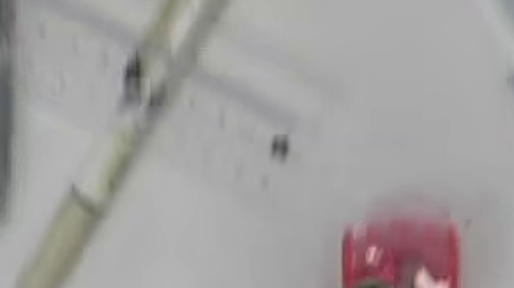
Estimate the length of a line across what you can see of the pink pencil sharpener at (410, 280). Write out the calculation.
Actual span ≈ 3.8 cm
Edges: (341, 280), (460, 280)
Apparent span = 460 - 341 = 119 px
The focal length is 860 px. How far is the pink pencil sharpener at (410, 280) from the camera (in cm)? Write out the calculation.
Distance from the camera = focal length · actual span / apparent span = 860 · 3.8 / 119 = 27.5 cm
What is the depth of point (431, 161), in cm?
27.8
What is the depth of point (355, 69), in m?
0.273
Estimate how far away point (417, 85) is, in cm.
27.3
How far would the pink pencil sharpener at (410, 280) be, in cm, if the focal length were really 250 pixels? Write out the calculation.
Distance from the camera = focal length · actual span / apparent span = 250 · 3.8 / 119 = 8.0 cm
